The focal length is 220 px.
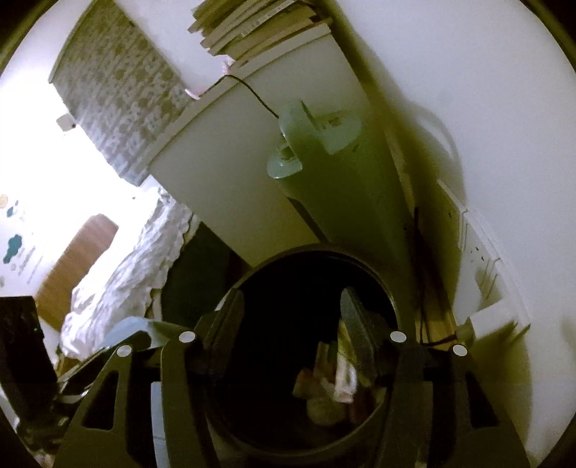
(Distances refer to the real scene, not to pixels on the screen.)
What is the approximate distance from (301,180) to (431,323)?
540 mm

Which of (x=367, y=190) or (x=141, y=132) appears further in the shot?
(x=141, y=132)

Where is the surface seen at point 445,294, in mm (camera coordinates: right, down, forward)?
(418, 144, 482)

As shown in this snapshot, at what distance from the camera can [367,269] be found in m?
0.235

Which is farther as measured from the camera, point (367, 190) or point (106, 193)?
point (106, 193)

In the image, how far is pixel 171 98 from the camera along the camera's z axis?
130.6 centimetres

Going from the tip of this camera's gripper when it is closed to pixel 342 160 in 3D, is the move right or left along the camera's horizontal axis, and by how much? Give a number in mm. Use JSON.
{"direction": "right", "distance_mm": 69}

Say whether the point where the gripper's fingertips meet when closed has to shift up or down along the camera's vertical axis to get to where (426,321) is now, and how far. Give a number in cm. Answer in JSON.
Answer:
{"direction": "down", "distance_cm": 19.3}

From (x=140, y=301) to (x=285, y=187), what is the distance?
0.679 m

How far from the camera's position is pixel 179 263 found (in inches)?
32.42

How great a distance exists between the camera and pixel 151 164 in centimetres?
49.1

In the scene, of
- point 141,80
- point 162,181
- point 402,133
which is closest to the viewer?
point 402,133

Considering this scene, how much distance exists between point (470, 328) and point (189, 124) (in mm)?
604

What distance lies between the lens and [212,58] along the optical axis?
1108 millimetres

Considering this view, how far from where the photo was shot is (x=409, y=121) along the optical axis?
0.982 feet

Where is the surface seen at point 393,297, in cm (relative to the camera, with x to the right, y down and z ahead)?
(9.9, 5.4, 19.2)

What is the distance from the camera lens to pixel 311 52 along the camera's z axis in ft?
1.037

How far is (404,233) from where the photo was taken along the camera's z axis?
0.450m

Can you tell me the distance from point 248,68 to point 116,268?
5.664 ft

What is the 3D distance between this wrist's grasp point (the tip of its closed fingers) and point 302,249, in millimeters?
179

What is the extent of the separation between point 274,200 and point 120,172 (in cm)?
217.2

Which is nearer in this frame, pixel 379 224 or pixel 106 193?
pixel 379 224

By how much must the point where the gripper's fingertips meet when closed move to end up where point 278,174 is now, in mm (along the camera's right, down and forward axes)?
(-19, -137, 193)

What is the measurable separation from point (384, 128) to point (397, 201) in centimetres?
20.8

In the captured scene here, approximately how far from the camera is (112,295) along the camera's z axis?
0.660 m

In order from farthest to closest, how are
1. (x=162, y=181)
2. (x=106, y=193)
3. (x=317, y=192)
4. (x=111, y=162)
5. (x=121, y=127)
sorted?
(x=106, y=193), (x=111, y=162), (x=121, y=127), (x=162, y=181), (x=317, y=192)

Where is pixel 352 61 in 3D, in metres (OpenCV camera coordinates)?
(0.144, -0.414, 0.375)
